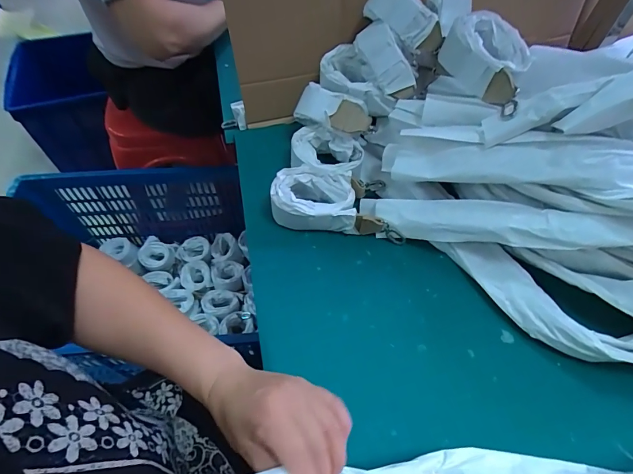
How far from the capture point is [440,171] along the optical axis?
42.8 centimetres

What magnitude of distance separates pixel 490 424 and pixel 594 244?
216 millimetres

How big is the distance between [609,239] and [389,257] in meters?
0.230

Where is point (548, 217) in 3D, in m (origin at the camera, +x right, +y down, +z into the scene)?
(0.257, -0.021, 0.406)

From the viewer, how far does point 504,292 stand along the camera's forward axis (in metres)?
0.426

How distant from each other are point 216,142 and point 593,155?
91.4cm

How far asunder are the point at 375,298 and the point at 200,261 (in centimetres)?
86.0

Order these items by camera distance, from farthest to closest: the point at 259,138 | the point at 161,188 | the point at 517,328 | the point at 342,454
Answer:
the point at 161,188
the point at 259,138
the point at 517,328
the point at 342,454

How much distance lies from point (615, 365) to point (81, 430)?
49.5 centimetres

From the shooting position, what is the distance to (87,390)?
0.237 meters

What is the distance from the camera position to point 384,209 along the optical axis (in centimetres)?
47.7

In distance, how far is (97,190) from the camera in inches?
41.00

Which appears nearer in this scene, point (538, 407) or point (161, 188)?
point (538, 407)

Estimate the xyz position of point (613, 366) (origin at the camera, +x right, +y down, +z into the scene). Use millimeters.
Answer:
(321, 140, 396)

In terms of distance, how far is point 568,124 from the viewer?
37.3 centimetres

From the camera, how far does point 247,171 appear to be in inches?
21.90

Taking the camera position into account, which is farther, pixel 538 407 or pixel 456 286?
pixel 456 286

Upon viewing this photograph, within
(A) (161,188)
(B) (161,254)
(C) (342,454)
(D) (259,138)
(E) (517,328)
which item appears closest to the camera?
(C) (342,454)

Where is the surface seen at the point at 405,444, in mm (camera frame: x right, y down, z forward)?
(85, 199, 353)

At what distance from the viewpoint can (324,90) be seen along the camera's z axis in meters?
0.511

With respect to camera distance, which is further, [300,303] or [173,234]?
[173,234]

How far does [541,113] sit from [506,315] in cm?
22.5

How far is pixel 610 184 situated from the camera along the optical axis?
378 mm
